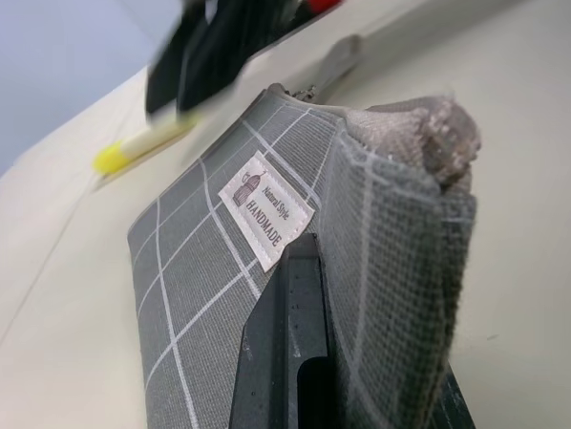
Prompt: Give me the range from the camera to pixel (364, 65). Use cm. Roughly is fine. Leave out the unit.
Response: 21

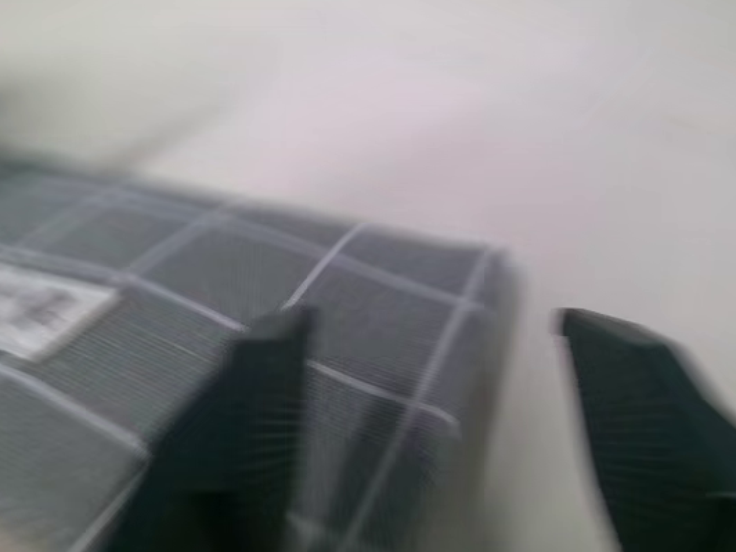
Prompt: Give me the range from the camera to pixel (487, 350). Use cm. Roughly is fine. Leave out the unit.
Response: 15

